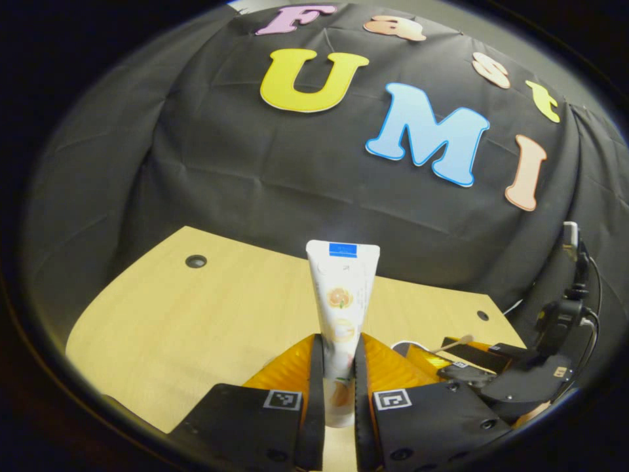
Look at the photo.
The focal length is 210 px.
The z-distance from the camera to the surface at (504, 170) is 49 centimetres.
The vector from the surface at (232, 309) to the surface at (451, 229) has a length of 76 centimetres.
Seen from the camera, the surface at (451, 229) lies at a depth of 66 centimetres.
Seen from the camera, the surface at (232, 309) lies at a depth of 41 centimetres.
The camera sees the surface at (375, 88) at a depth of 51 centimetres.
Out of the surface at (257, 272) and the surface at (293, 246), the one further from the camera is the surface at (293, 246).
